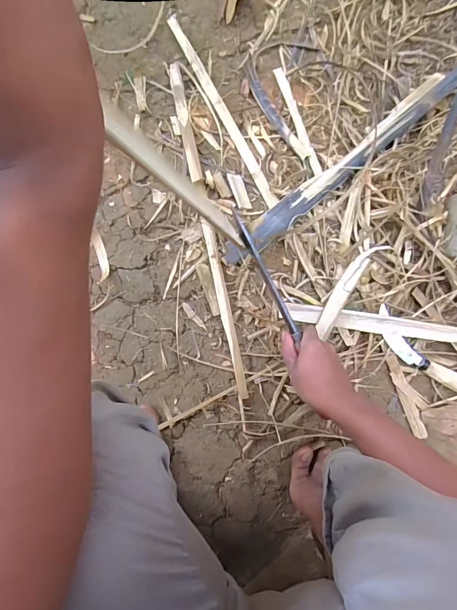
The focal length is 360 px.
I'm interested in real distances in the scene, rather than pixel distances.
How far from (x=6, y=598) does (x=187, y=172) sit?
595 millimetres

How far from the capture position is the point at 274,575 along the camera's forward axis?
1.645ft

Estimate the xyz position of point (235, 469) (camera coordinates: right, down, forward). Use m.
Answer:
(0.012, 0.267, 0.587)

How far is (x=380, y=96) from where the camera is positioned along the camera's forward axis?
25.38 inches

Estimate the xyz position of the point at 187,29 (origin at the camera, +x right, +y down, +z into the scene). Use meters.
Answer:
(-0.077, -0.520, 0.682)

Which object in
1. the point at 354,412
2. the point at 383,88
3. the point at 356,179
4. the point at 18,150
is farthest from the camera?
the point at 383,88

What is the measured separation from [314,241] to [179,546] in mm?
466

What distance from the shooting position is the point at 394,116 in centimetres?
58.5

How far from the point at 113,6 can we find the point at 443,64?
622mm

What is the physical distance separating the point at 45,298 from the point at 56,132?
61 millimetres

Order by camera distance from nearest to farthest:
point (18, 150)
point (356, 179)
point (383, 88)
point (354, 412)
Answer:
point (18, 150)
point (354, 412)
point (356, 179)
point (383, 88)

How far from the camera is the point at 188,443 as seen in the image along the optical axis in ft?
1.963

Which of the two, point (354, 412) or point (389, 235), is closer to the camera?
point (354, 412)

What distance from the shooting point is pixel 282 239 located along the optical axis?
0.605 meters

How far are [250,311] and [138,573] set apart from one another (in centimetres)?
39.1

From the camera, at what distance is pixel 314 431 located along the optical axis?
585 mm

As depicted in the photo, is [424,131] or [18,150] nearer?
[18,150]

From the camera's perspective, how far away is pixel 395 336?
1.888ft

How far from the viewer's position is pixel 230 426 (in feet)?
1.961

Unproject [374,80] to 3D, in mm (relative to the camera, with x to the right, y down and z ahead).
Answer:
(263, -404, 650)

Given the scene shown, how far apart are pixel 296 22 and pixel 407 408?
2.363 ft

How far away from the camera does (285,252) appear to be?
0.605 meters

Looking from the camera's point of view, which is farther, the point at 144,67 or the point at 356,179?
the point at 144,67
